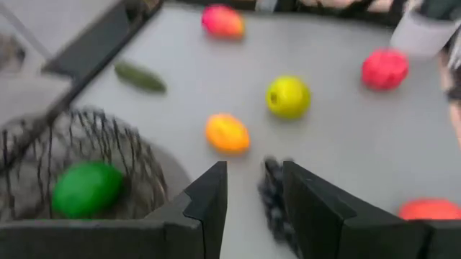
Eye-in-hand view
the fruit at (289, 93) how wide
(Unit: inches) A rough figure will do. about 3in
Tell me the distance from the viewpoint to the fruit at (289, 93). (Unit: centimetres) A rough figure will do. about 37cm
